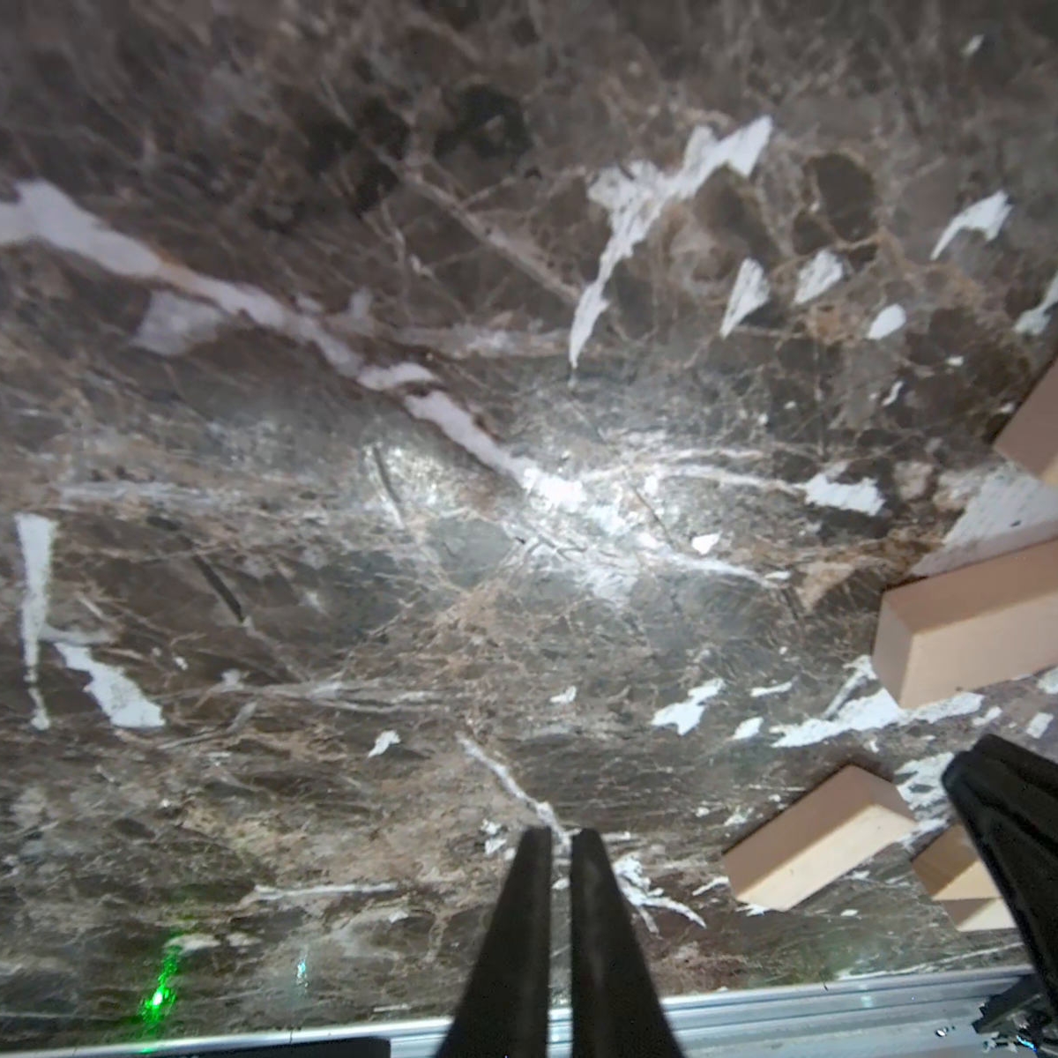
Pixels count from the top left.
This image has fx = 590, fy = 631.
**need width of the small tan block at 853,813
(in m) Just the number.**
0.030

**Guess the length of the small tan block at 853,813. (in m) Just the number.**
0.063

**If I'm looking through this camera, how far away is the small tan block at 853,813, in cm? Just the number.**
18.4

